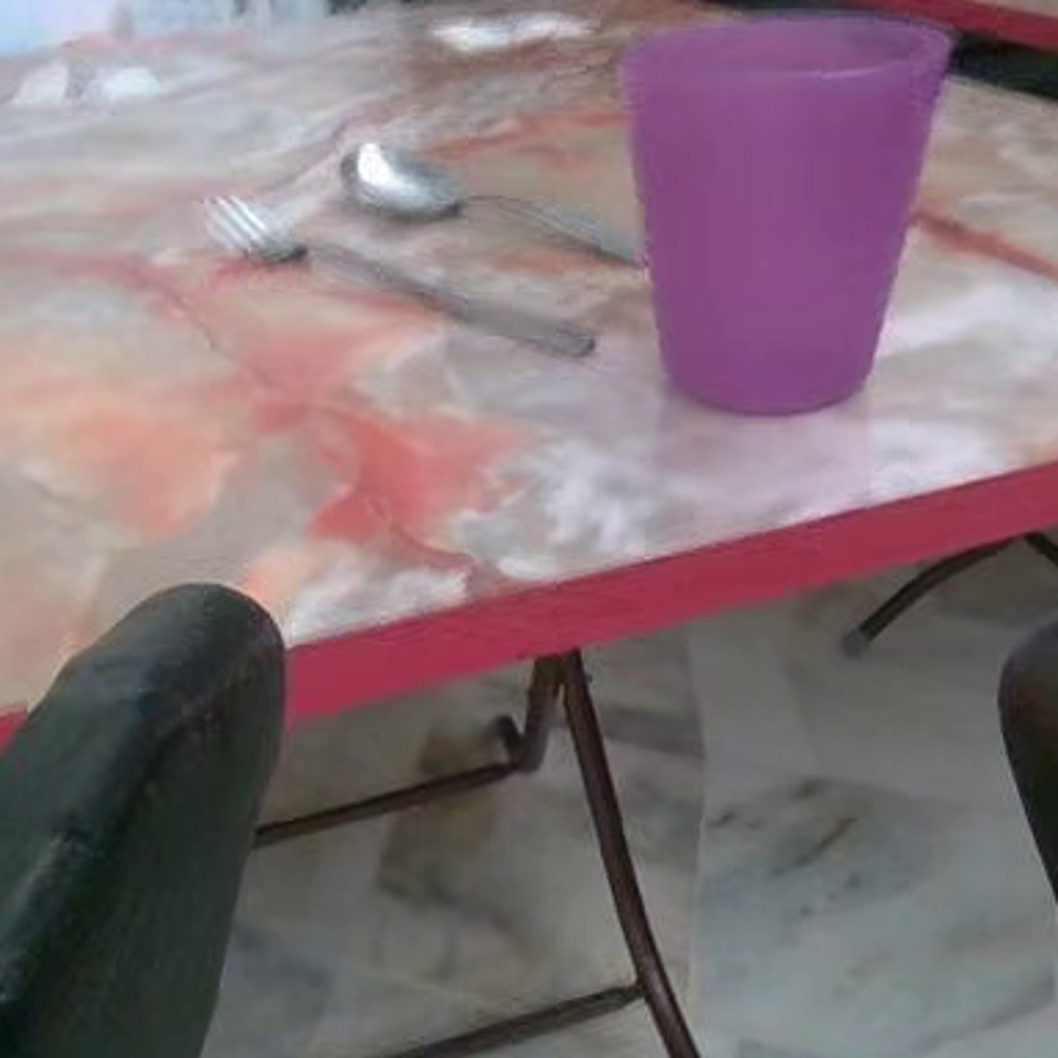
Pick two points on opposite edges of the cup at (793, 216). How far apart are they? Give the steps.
True size: about 6.0 cm
Edge pixels: (643, 216), (907, 216)
Size in pixels = 907 - 643 = 264 px
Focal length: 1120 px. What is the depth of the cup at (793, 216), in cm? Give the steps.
Depth = focal length * true size / size in pixels = 1120 * 6.0 / 264 = 25.5 cm
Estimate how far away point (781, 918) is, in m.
0.99
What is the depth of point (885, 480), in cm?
25.0
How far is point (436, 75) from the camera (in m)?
0.66
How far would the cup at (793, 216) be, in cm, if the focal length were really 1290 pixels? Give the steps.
Depth = focal length * true size / size in pixels = 1290 * 6.0 / 264 = 29.3 cm
